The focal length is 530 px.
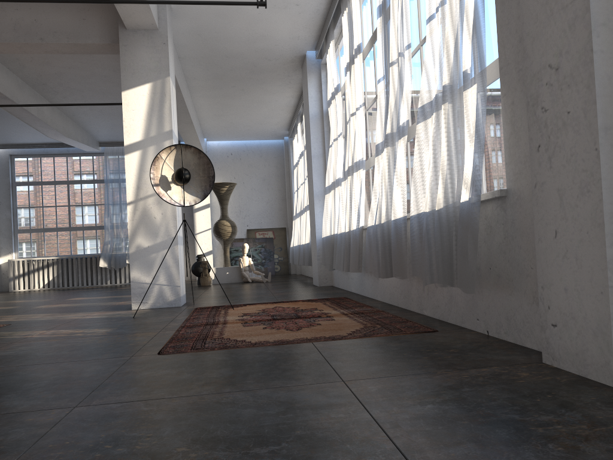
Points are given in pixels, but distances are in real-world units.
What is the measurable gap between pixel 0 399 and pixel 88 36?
565 cm

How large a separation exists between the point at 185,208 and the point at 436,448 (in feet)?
47.9

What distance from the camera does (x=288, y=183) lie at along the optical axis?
15426mm

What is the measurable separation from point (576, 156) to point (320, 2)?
234 inches

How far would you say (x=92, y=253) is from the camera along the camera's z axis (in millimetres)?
14836

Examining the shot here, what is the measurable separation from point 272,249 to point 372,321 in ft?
37.8

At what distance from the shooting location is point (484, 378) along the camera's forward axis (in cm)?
223

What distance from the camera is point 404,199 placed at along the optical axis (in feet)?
14.2

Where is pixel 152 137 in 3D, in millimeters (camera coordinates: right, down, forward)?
(-2198, -1294, 6590)

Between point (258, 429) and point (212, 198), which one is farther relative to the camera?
point (212, 198)

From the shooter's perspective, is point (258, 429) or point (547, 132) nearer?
point (258, 429)

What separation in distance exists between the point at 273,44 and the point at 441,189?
20.1 feet

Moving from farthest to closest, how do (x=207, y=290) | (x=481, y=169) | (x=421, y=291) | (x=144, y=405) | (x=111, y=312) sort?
1. (x=207, y=290)
2. (x=111, y=312)
3. (x=421, y=291)
4. (x=481, y=169)
5. (x=144, y=405)

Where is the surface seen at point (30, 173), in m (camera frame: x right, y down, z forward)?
(-8.25, -1.87, 14.64)

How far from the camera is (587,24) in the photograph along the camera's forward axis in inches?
79.8

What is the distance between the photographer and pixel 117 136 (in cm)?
1416

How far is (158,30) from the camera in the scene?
6640 mm

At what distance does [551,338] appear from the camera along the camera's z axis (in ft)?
7.81

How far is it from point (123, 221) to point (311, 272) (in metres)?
5.84

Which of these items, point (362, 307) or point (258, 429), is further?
point (362, 307)

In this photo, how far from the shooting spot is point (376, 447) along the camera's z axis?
1.52 m

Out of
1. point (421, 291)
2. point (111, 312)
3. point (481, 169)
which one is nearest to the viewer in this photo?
point (481, 169)

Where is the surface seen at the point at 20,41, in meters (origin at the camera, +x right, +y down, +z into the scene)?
(-3.80, -2.47, 6.53)
